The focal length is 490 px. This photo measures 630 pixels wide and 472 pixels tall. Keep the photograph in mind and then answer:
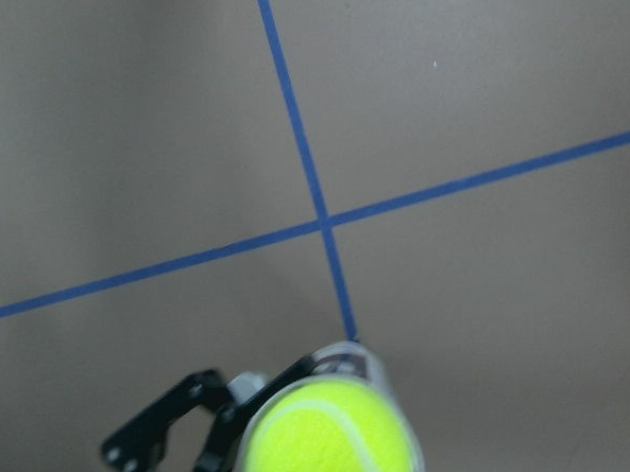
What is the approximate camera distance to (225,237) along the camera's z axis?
45.0cm

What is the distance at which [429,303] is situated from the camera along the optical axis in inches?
16.75

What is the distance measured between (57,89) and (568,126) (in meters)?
0.476

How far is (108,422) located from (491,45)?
487mm

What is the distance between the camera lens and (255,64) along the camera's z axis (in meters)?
0.456

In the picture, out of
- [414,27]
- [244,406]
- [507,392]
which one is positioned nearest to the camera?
[244,406]

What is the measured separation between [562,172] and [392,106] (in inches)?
6.17

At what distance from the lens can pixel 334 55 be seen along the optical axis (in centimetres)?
44.7

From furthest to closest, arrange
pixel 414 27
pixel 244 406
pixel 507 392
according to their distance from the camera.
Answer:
pixel 414 27 → pixel 507 392 → pixel 244 406

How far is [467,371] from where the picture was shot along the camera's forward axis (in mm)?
418

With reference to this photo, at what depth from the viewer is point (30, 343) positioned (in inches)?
18.42

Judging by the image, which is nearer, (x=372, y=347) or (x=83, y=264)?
(x=372, y=347)

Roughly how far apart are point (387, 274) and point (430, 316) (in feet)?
0.171

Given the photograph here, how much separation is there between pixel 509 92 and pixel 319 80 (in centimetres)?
16.9

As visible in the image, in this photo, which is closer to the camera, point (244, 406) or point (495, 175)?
point (244, 406)

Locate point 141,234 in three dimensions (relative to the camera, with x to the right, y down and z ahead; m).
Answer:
(-0.162, -0.001, 0.460)

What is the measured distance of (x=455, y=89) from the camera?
43.3 cm

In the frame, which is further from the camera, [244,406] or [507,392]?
[507,392]

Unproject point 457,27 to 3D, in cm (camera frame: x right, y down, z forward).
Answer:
(12.7, -18.7, 43.5)

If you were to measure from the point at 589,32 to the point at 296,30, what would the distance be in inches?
10.13

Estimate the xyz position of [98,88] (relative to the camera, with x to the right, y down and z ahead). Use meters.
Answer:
(-0.209, -0.143, 0.473)

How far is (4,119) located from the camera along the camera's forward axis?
483 mm

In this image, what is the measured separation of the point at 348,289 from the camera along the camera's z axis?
435 mm
